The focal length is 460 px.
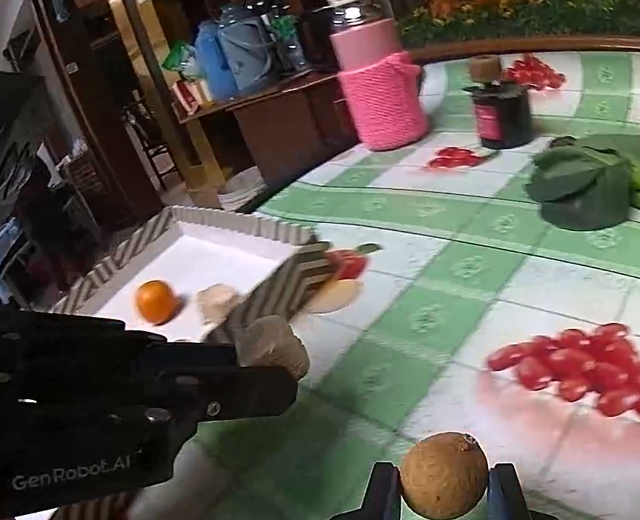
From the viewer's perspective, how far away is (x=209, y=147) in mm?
2161

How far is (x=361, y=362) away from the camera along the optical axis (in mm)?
235

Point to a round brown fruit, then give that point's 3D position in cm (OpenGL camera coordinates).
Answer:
(445,476), at (2.9, -5.1, -9.7)

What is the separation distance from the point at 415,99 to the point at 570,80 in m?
0.182

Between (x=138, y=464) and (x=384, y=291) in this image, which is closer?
(x=138, y=464)

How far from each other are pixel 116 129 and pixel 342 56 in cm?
365.8

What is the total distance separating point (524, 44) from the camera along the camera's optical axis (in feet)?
3.448

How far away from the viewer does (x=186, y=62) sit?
5.955 ft

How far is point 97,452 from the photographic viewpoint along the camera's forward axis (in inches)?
3.59

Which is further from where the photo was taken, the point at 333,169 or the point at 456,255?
the point at 333,169

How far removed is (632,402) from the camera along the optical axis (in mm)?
149

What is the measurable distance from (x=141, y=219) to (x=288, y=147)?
2.542 meters

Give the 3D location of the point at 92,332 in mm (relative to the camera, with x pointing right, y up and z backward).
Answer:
(-93, -23, -167)

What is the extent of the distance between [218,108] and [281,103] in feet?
1.250

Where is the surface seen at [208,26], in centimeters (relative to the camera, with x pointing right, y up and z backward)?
(-49.4, 94.0, -162.7)

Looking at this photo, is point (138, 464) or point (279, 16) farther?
point (279, 16)

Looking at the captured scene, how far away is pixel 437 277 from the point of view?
0.270m

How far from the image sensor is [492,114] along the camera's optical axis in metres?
0.392

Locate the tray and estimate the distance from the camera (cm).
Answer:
[281, 287], 28.4 cm
